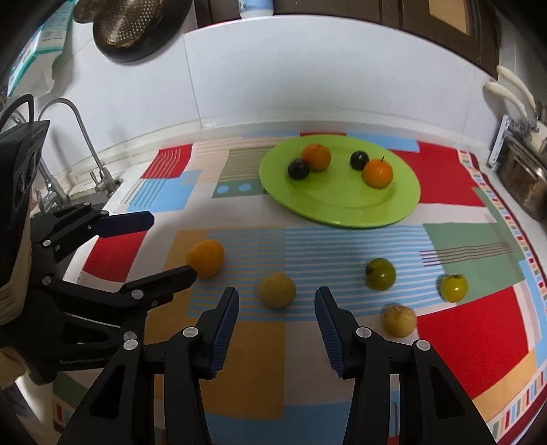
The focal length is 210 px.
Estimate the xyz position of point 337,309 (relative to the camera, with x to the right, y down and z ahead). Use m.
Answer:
(0.029, 0.036, 0.095)

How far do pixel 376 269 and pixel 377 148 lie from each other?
24.0cm

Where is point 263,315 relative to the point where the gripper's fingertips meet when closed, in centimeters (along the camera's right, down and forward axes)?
(-1.2, 2.8, 3.2)

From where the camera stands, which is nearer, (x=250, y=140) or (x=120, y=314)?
(x=120, y=314)

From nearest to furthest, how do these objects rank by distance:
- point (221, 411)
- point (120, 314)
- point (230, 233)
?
point (120, 314) → point (221, 411) → point (230, 233)

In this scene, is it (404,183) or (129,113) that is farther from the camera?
(129,113)

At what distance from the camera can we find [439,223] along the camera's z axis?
210 mm

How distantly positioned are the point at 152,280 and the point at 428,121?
518mm

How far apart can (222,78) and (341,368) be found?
1.351 feet

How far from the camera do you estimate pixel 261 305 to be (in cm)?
16.7

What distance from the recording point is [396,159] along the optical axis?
273 mm

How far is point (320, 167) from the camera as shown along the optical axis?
26.8cm

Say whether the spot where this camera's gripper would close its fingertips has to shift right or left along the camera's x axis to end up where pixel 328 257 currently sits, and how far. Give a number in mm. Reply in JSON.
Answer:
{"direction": "right", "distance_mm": 48}

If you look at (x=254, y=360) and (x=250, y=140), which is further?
(x=250, y=140)

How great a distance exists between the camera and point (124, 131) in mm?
343

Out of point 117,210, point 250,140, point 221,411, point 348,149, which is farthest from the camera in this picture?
point 250,140

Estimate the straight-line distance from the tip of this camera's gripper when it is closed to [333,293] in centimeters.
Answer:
6.3

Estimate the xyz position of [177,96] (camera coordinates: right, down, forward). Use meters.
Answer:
(-0.189, -0.264, 0.304)

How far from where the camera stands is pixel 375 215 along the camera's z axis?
0.672 ft

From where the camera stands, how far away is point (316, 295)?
116 mm

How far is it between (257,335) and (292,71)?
381 millimetres

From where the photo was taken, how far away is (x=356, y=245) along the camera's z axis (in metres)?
0.199

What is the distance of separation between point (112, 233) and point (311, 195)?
216 millimetres

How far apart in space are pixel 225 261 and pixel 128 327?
12.7 centimetres

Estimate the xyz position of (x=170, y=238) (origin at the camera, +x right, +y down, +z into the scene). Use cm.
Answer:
(-12.5, 0.3, 22.5)

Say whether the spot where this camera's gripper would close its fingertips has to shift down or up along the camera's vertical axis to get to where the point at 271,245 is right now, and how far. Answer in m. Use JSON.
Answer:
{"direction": "up", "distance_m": 0.026}

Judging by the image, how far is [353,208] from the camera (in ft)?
0.735
